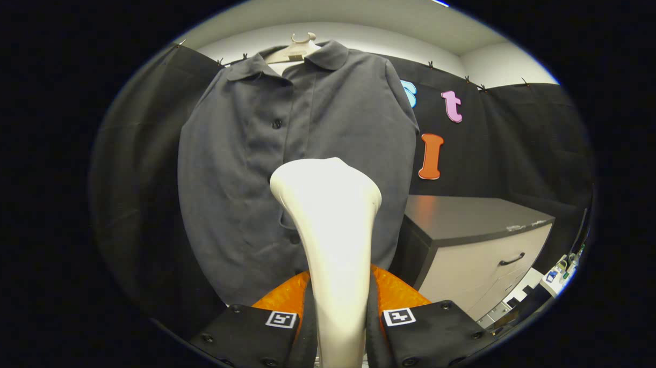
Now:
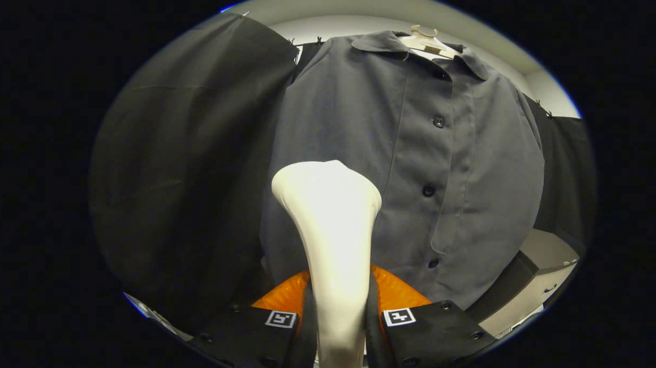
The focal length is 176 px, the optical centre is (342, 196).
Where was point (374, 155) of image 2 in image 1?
[233, 163]
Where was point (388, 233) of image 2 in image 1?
[253, 218]
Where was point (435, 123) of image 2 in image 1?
[273, 126]
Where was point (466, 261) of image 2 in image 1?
hidden
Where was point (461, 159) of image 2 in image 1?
[297, 148]
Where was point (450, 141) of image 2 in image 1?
[283, 137]
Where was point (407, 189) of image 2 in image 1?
[257, 181]
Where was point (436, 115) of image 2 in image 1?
[275, 119]
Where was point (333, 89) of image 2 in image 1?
[209, 120]
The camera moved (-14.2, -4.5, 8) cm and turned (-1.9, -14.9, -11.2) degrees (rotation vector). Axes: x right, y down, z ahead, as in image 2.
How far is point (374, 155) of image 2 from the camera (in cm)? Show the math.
Match in image 1: (233, 163)
Lens distortion: too large to triangulate
Depth ≈ 21.7 cm
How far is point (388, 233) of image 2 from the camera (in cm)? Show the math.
Match in image 1: (253, 218)
Lens distortion: too large to triangulate
Depth ≈ 22.2 cm
